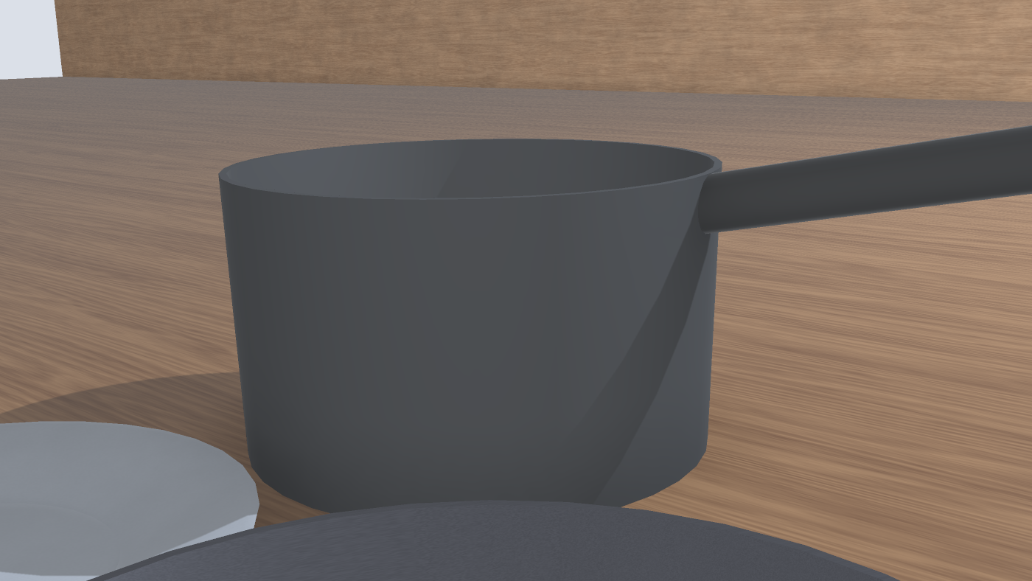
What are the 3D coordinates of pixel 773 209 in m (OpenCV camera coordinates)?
(0.090, -0.028, 0.384)

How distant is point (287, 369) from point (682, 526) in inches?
6.65

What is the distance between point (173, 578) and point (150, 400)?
0.27 metres

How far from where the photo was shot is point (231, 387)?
536 mm

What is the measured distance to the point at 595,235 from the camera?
36.3 centimetres

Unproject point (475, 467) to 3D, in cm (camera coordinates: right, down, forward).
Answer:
(-1.4, 6.0, 37.3)

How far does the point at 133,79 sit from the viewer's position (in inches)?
175.80

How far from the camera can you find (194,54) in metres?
4.25

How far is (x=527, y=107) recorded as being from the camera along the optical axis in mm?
2448

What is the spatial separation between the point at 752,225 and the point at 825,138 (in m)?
1.34

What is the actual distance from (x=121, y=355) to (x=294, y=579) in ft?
1.17

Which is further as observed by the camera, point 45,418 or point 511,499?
point 45,418

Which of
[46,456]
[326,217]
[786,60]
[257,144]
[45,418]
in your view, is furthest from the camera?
[786,60]

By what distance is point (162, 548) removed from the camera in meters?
0.35

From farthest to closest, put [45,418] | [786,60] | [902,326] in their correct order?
[786,60]
[902,326]
[45,418]

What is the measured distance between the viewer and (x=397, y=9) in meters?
3.50

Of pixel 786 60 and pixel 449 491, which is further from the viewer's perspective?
pixel 786 60

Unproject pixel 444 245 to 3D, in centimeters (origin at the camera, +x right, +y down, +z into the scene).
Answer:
(-2.3, -1.4, 35.4)

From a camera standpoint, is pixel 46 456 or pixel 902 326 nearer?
pixel 46 456

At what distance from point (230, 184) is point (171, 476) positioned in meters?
0.11

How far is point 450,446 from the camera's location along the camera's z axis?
372 mm

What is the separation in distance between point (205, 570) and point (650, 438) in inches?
7.08

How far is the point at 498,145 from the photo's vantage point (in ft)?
1.77
